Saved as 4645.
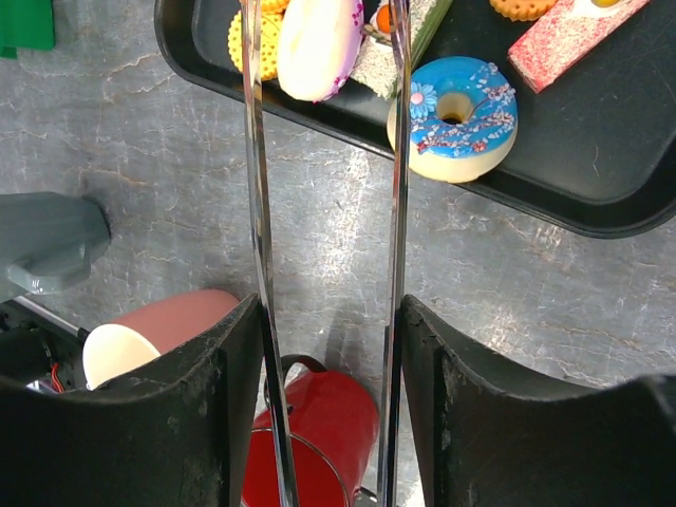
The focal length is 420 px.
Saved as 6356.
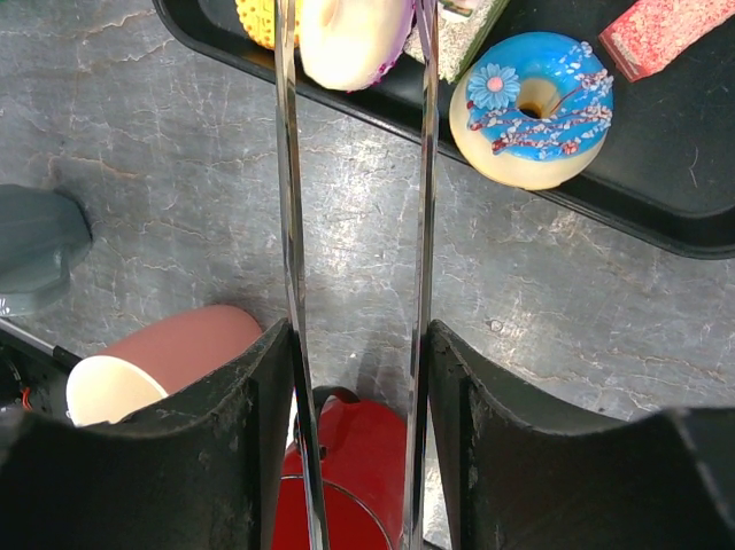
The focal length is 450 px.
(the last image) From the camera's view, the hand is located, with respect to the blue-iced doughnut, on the left.
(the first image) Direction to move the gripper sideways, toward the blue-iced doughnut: right.
